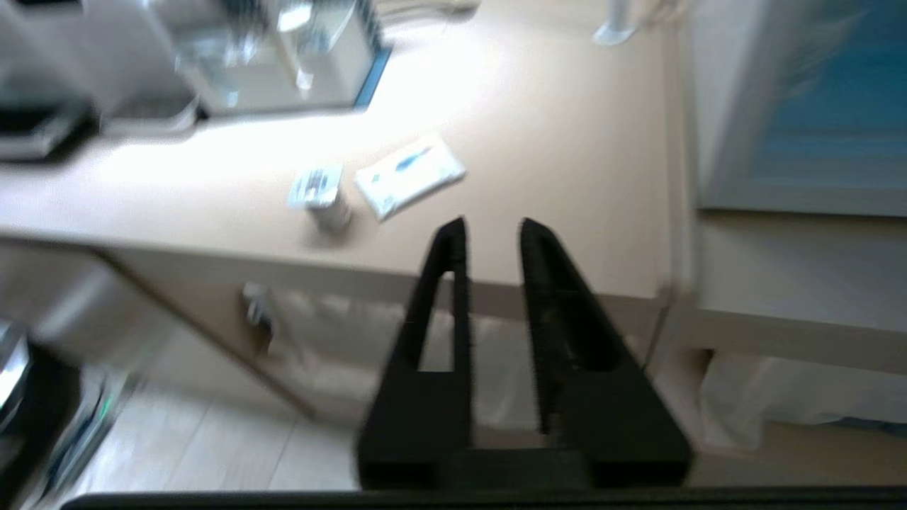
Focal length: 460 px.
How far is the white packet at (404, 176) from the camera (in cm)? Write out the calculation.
True size ≈ 12.9 cm
Edges: (365, 198), (451, 152)
Size in the image = √((451 − 365)² + (198 − 152)²) = 98 px
Depth = focal length × true size / size in the image = 460 × 12.9 / 98 = 60.6 cm
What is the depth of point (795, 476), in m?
0.75
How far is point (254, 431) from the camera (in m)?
1.39
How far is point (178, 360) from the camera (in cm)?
114.5
